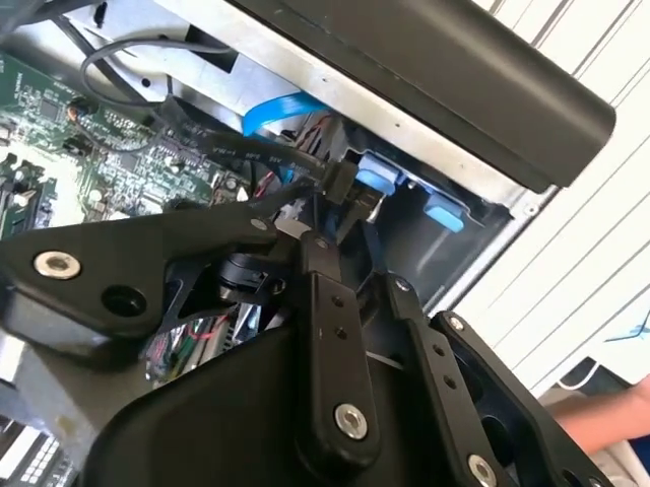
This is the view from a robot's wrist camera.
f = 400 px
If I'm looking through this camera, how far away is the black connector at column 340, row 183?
13.1cm
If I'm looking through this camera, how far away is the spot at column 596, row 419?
58.0cm
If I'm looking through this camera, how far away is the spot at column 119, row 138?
28.8cm
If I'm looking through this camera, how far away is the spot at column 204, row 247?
9.3cm
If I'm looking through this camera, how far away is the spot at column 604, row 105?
14.0cm
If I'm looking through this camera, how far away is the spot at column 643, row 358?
56.0cm
